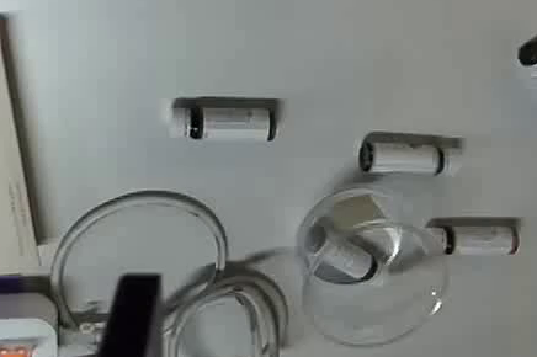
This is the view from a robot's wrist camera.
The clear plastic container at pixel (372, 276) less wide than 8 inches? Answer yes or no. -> yes
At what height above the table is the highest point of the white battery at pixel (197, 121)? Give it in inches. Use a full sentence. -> The top of the white battery at pixel (197, 121) is 0.6 inches above the table.
